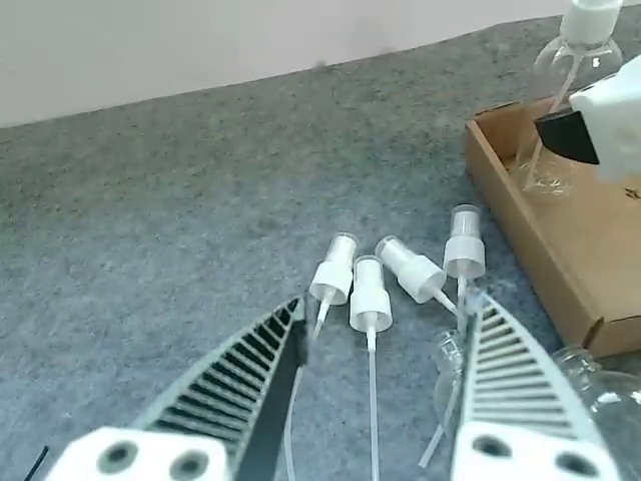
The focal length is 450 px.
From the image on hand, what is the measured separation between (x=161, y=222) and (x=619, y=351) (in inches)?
11.90

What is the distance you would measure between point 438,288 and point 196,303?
151mm

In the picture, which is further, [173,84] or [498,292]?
[173,84]

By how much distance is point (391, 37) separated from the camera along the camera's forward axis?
0.42m

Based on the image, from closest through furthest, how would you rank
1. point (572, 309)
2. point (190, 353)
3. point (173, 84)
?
point (572, 309), point (190, 353), point (173, 84)

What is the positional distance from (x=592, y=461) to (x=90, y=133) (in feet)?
1.61

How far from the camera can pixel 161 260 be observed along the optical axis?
0.32 metres

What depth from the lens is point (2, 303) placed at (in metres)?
0.33

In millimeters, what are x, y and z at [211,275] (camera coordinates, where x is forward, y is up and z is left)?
(304, -24, 73)

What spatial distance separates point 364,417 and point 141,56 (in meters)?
0.39

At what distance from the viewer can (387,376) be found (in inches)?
9.30

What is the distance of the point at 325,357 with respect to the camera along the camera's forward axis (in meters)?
0.25

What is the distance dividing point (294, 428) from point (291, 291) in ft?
0.27

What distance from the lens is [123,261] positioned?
0.33 meters

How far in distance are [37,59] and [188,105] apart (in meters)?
0.15

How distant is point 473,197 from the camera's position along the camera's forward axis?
30.0 cm

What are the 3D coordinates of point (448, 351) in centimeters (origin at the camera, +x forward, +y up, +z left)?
(23.7, -5.8, -6.7)

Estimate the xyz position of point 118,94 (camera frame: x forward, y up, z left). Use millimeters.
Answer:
(468, 149, 208)

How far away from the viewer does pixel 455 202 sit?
0.30 metres

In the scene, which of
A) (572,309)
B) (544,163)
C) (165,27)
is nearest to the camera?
(572,309)

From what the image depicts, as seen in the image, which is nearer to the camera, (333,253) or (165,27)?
(333,253)

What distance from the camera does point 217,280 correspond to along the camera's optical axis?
0.986ft
